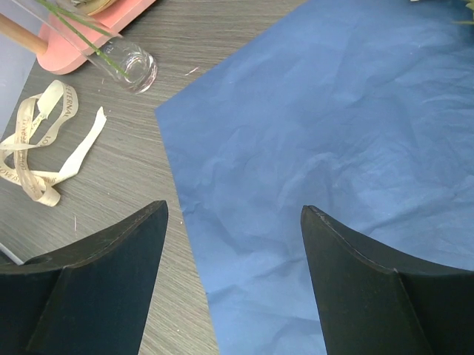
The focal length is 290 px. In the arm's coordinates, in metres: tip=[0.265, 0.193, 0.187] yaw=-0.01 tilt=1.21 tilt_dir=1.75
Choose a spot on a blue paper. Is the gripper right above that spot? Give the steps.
Blue paper: at (341, 112)
Where the gripper would land: (306, 238)
Gap right in the image ≈ 0.047 m
Gap up in the image ≈ 0.129 m
Image right, in the arm's axes = (cos(yaw), sin(yaw)) = (cos(-0.01), sin(-0.01)) = (1.000, -0.010)
Image up, in the arm's axes = (-sin(yaw), cos(yaw)) = (0.010, 1.000)
Move = gap right × image right + gap up × image up = 0.047 × (1.000, -0.010) + 0.129 × (0.010, 1.000) = (0.048, 0.129) m
Goal = tip + move = (0.265, 0.193) + (0.048, 0.129) = (0.313, 0.322) m
Distance to move = √(0.048² + 0.129²) = 0.138 m
Lined up (within 0.02 m)? 0.138 ≥ 0.02, so no
